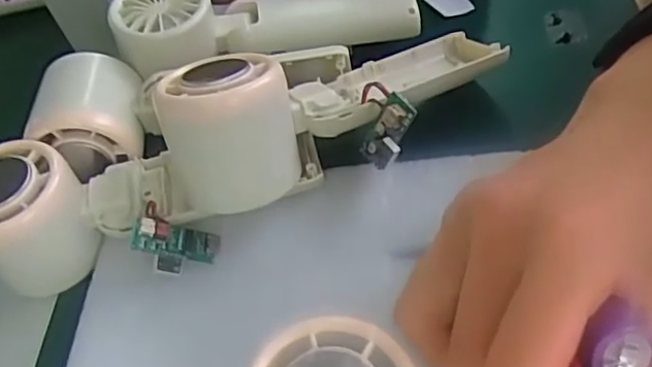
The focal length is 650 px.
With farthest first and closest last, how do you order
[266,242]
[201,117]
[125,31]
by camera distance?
[125,31] → [266,242] → [201,117]

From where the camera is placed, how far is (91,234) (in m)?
0.307

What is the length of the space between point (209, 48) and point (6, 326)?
0.570ft

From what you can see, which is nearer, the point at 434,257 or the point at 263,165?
the point at 434,257

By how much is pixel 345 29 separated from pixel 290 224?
0.411ft

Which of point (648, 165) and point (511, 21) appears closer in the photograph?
point (648, 165)

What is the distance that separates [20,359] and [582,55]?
12.35 inches

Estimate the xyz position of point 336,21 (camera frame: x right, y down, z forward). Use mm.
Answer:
(6, -90, 361)

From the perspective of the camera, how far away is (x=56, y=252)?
11.75 inches

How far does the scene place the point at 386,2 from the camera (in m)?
0.360

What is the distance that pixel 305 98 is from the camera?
290 millimetres

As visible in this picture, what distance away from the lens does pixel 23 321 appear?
0.310 metres

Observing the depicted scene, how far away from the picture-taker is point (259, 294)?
0.925 ft

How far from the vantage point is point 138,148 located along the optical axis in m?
0.323

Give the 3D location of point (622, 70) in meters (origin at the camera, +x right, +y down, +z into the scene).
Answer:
(0.111, -0.042, 0.244)

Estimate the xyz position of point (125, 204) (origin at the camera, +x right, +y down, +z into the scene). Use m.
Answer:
(-0.092, 0.010, 0.299)

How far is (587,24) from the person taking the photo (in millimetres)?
349

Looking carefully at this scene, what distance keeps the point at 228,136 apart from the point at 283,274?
0.214 feet

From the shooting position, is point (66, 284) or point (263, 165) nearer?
point (263, 165)

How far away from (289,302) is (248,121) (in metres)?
0.079

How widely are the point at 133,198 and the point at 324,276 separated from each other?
3.83 inches

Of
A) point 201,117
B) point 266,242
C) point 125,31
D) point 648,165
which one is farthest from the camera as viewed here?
point 125,31

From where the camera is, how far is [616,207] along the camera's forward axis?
17.3 cm
